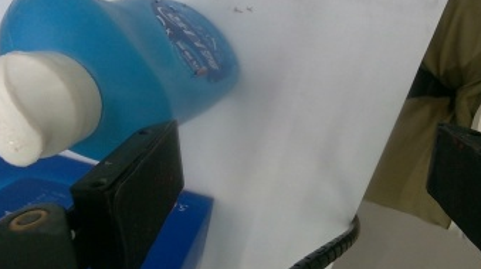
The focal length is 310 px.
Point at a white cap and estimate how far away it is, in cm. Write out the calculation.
Position in the image: (36, 96)
Endpoints: (14, 52), (54, 154)
Span in the image = √((54 - 14)² + (154 - 52)²) = 110 px
Actual span ≈ 3.1 cm
Depth = focal length × actual span / span in the image = 310 × 3.1 / 110 = 8.7 cm
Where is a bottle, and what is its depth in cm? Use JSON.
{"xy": [107, 68], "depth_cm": 10.6}
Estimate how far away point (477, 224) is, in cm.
7.9
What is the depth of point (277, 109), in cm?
28.1
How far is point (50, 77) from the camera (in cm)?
8.8
